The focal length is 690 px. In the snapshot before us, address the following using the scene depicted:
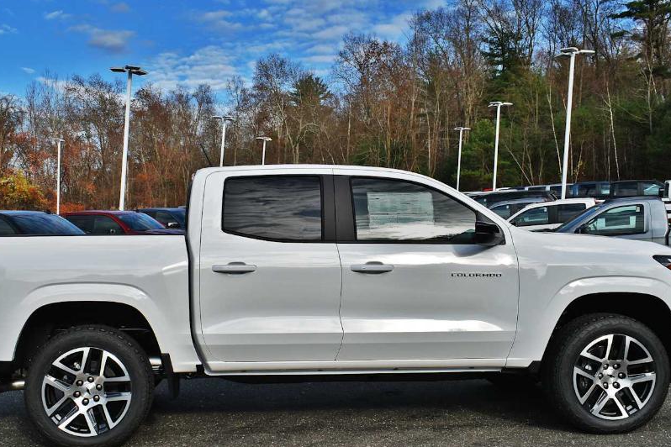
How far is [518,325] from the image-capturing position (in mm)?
4655

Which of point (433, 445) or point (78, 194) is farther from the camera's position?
point (78, 194)

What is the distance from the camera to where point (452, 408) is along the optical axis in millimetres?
5456

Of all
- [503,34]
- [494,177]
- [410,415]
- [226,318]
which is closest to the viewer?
[226,318]

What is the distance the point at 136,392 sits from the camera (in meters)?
4.37

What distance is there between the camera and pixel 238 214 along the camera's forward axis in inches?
182

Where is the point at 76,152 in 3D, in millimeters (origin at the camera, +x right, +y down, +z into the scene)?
(-22075, -6065, 58823)

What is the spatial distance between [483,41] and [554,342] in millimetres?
56592

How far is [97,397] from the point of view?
14.4 ft

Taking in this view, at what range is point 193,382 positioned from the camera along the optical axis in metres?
6.34

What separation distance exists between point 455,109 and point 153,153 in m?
25.4

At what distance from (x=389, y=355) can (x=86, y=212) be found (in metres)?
12.7

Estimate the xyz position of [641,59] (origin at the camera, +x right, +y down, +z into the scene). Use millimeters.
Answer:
(22101, -11876, 51461)

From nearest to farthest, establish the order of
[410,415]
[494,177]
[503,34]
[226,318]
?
1. [226,318]
2. [410,415]
3. [494,177]
4. [503,34]

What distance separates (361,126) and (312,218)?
167 feet

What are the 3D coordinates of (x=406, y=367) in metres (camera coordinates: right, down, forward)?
(0.47, 0.96, 4.60)

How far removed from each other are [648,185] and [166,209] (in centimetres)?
2011

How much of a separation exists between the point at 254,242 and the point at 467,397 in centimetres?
249

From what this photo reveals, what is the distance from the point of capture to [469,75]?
5606cm

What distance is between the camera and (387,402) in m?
5.64

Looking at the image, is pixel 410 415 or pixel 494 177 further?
pixel 494 177

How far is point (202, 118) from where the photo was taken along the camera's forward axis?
58648 millimetres
